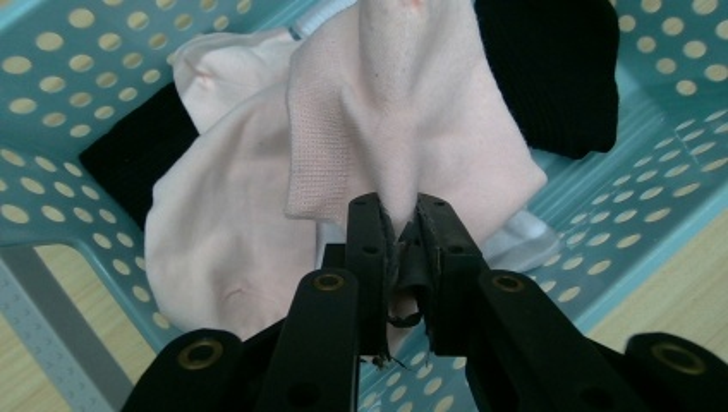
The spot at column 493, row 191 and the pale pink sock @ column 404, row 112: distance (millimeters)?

About 43 mm, straight-line.

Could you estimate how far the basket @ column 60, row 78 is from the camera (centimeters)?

Estimated at 16 cm.

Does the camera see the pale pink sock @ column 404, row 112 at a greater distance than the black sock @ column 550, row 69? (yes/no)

No

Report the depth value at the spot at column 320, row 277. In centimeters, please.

Around 7 cm.

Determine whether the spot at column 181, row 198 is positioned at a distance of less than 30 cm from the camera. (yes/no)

Yes

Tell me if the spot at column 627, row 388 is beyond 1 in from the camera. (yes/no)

Yes

